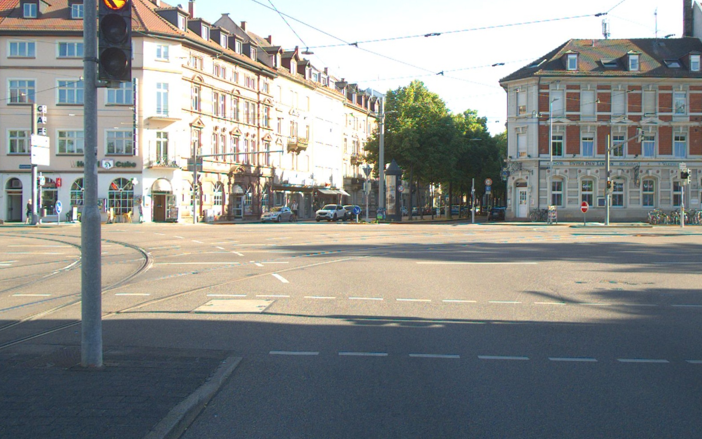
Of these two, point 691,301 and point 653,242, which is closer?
point 691,301

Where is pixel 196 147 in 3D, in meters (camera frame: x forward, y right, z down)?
(58.36, -12.43, -5.50)

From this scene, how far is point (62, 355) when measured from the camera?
6850 millimetres

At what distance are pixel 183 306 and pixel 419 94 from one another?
61443 millimetres

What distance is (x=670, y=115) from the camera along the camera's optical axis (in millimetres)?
56656

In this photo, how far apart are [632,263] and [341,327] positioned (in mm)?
10778

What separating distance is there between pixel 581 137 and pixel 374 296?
49.9 meters

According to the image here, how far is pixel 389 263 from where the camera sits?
652 inches

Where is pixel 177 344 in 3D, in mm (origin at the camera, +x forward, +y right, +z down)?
(7321, -1739, 1196)

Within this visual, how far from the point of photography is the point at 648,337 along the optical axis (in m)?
8.10

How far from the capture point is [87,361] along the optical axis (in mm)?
6445

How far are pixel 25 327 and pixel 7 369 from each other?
2140 mm

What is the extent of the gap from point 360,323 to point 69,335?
3.23 meters

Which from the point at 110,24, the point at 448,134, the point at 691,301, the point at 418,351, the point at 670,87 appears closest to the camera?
the point at 110,24

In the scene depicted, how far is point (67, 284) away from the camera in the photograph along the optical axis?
12386 millimetres

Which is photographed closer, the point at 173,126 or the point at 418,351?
the point at 418,351

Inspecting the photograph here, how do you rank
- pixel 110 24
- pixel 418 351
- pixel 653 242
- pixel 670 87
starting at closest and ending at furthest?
pixel 110 24
pixel 418 351
pixel 653 242
pixel 670 87

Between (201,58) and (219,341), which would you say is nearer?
(219,341)

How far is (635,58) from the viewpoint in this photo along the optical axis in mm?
56844

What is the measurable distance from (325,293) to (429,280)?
8.95 feet

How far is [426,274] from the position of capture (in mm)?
14287

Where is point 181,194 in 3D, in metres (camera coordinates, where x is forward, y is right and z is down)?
(59.57, -13.85, -2.01)

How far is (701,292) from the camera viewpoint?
1194 cm
